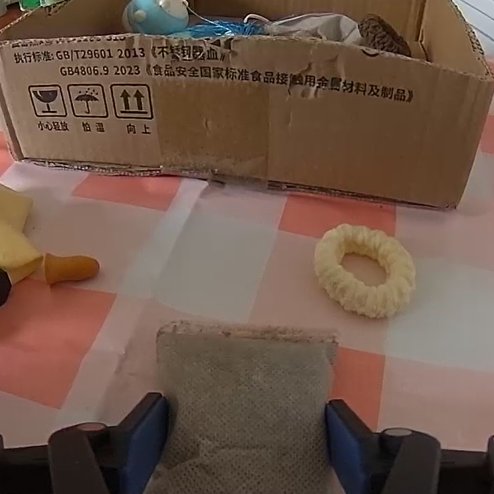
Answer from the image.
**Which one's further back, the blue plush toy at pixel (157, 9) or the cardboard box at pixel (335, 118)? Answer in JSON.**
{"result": "blue plush toy"}

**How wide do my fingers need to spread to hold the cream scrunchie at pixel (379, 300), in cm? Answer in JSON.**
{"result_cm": 4}

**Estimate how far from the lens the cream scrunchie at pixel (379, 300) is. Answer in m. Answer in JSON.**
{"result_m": 0.19}

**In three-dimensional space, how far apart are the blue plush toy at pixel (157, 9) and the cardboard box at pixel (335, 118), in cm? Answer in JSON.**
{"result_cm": 19}

